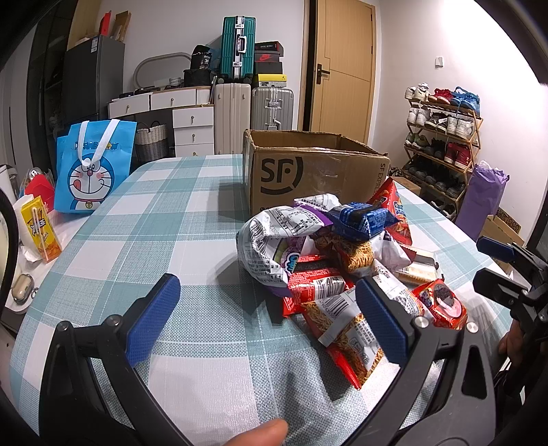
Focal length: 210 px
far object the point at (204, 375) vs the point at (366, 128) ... the point at (366, 128)
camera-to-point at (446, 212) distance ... 1.23 m
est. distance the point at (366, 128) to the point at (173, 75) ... 2.35 m
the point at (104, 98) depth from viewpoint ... 1.33 m
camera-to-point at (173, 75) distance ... 1.65 m
